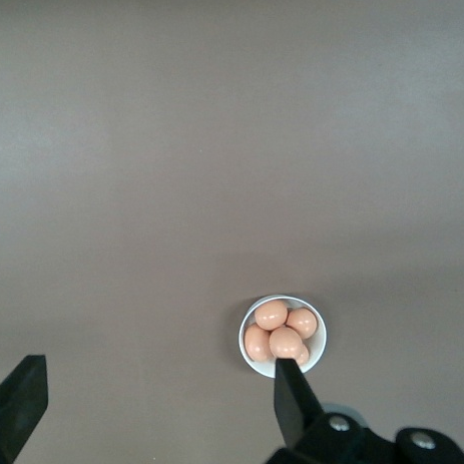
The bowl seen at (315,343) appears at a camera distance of 21.2 inches.
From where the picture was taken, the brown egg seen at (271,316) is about 20.5 inches away.
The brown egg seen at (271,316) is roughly 1.8 inches across.
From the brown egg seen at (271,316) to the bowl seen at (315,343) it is 3.1 inches.
